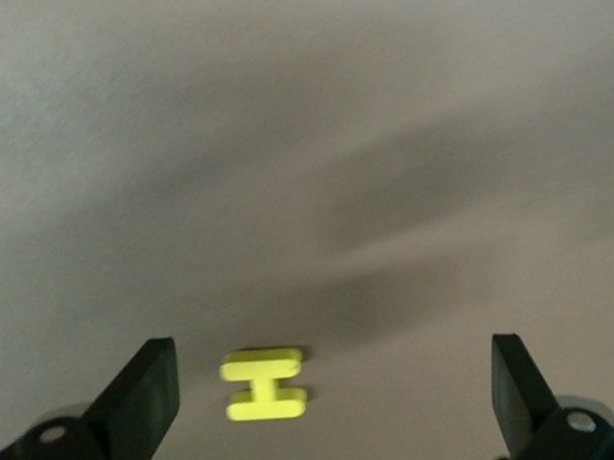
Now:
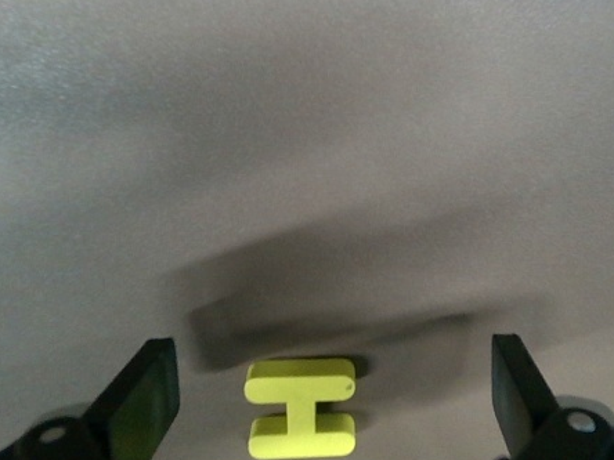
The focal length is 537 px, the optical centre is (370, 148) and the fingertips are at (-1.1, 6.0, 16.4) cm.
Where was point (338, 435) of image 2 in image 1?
[291, 402]
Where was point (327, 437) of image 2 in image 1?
[283, 403]
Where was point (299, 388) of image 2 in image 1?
[261, 369]
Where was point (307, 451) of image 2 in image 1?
[269, 413]
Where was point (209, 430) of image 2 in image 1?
[200, 400]
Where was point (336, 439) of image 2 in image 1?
[290, 405]
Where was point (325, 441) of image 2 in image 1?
[282, 406]
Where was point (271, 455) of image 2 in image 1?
[242, 417]
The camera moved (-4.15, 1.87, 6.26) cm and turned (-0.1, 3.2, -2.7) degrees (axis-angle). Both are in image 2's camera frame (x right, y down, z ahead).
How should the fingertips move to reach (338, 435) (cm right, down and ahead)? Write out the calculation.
Same point in image 1: (291, 402)
Lens distortion: small
Corrected for the turn = (291, 402) rotated by (0.1, -3.2, 2.7) degrees = (248, 399)
Disparity in x = 248 − 338 = -90 px
Pixels from centre = 248 − 370 = -122 px
Depth = (focal length × move right − pixels from centre × move ahead) ÷ disparity = (537 × (-4.15) − (-122) × 6.26) ÷ (-90) = (-2228.55 − (-763.72)) ÷ (-90) = -1464.83 ÷ (-90) = 16.3 cm
Right of the camera = (x − centre x) × depth ÷ focal length = (338 − 370) × 16.3 ÷ 537 = -1.0 cm
Down from the camera = (y − centre y) × depth ÷ focal length = (435 − 148) × 16.3 ÷ 537 = 8.7 cm
Offset = (right, down, depth) − fingertips = (-1.0, 8.7, 16.3) − (-1.1, 6.0, 16.4) = (0.1, 2.7, -0.1) cm
Between the fingers? no
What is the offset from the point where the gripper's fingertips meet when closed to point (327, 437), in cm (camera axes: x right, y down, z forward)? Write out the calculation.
Same point in image 1: (283, 403)
Lens distortion: small
Corrected for the turn = (283, 403) rotated by (0.1, -3.2, 2.7) degrees = (240, 400)
Disparity in x = 240 − 327 = -87 px
Pixels from centre = 240 − 370 = -130 px
Depth = (focal length × move right − pixels from centre × move ahead) ÷ disparity = (537 × (-4.15) − (-130) × 6.26) ÷ (-87) = (-2228.55 − (-813.8)) ÷ (-87) = -1414.75 ÷ (-87) = 16.3 cm
Right of the camera = (x − centre x) × depth ÷ focal length = (327 − 370) × 16.3 ÷ 537 = -1.3 cm
Down from the camera = (y − centre y) × depth ÷ focal length = (437 − 148) × 16.3 ÷ 537 = 8.8 cm
Offset = (right, down, depth) − fingertips = (-1.3, 8.8, 16.3) − (-1.1, 6.0, 16.4) = (-0.2, 2.8, -0.1) cm
Between the fingers? no
